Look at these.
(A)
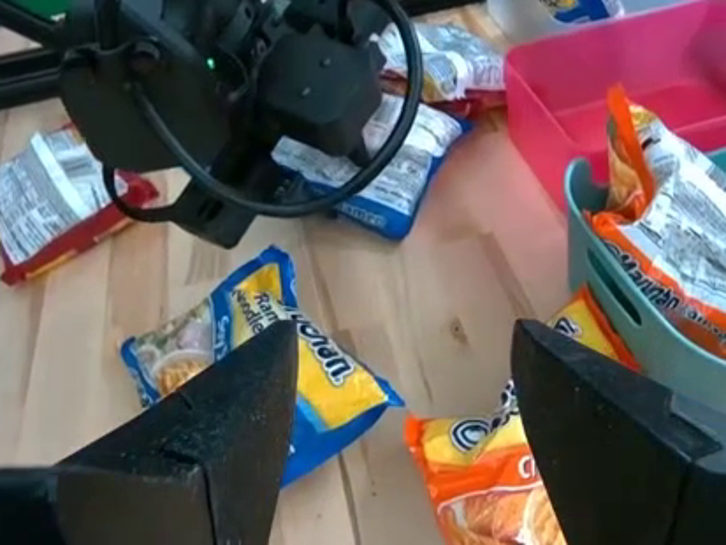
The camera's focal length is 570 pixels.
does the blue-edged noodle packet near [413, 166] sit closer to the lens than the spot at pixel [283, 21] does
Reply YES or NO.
NO.
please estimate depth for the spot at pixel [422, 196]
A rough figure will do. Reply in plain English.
Roughly 40 cm.
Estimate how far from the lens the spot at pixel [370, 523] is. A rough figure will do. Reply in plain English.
About 28 cm from the camera.
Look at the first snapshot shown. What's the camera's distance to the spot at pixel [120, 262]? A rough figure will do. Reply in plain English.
Roughly 40 cm.
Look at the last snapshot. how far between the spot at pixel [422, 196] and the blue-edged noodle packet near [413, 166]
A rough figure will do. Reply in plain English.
Around 2 cm, point to point.
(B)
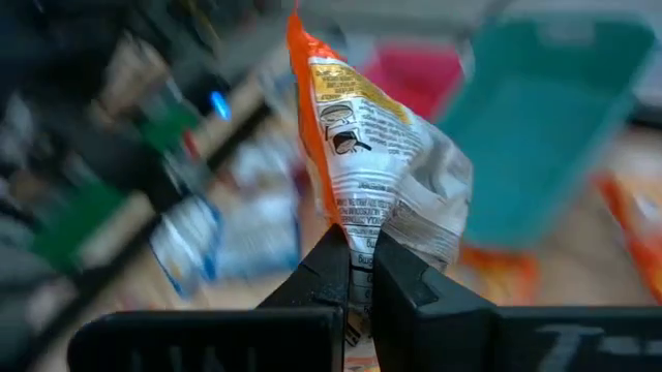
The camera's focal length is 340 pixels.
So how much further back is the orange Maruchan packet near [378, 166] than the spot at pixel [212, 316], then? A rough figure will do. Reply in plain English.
6 cm.
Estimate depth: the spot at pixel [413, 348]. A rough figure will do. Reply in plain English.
It's about 6 cm away.
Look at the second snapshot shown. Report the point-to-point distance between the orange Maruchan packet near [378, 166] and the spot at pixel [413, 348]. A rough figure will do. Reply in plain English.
I'd say 5 cm.
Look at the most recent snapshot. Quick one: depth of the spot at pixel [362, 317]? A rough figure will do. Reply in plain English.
I'd estimate 9 cm.
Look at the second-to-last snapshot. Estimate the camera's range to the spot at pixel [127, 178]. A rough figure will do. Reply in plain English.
I'd estimate 43 cm.
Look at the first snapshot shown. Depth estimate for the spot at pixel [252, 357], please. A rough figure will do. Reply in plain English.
Estimated at 9 cm.
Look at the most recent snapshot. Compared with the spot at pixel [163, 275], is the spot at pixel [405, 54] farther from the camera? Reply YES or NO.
NO.
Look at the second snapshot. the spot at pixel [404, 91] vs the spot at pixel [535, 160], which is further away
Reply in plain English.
The farther one is the spot at pixel [404, 91].
